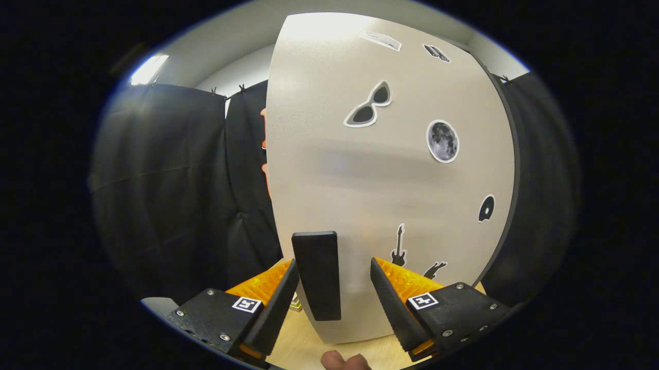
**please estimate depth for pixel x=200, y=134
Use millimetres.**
About 755 mm.

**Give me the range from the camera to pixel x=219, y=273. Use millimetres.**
About 754 mm.

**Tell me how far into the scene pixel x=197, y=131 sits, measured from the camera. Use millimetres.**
About 731 mm.

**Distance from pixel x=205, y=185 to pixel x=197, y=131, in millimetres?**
About 412 mm.

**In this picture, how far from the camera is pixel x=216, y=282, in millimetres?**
About 714 mm.

